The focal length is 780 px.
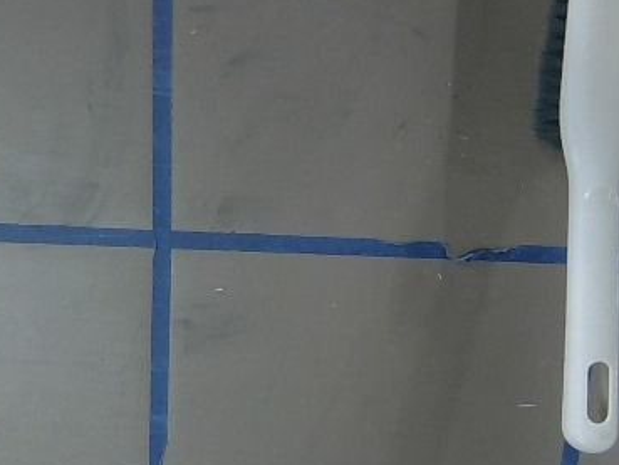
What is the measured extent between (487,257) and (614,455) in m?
0.15

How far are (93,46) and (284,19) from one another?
97 millimetres

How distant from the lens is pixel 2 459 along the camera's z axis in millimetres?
448

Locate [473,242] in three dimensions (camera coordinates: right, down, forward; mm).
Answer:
(90, 5, 421)

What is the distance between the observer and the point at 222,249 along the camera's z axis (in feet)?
1.37

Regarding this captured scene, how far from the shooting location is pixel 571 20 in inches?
13.52

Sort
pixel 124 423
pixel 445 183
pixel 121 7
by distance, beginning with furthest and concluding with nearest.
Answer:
1. pixel 124 423
2. pixel 445 183
3. pixel 121 7

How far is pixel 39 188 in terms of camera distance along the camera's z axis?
408 millimetres

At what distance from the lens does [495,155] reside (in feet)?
1.34

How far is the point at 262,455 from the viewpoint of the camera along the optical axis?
0.45 meters

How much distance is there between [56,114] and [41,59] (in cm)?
2.8

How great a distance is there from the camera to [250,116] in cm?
40.1

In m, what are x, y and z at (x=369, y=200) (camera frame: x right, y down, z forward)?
(0.032, -0.017, 0.413)

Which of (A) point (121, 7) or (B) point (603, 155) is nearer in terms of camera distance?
(B) point (603, 155)

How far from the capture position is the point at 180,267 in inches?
16.57

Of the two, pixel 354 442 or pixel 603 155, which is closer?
pixel 603 155

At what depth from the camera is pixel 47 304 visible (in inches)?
16.72

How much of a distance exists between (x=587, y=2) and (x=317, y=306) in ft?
0.68

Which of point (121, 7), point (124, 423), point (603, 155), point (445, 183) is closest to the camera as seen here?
point (603, 155)

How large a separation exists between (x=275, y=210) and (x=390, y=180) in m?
0.06

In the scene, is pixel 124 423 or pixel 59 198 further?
pixel 124 423

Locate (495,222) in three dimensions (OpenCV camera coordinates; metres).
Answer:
(0.101, -0.005, 0.418)

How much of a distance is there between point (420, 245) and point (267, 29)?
0.14 m
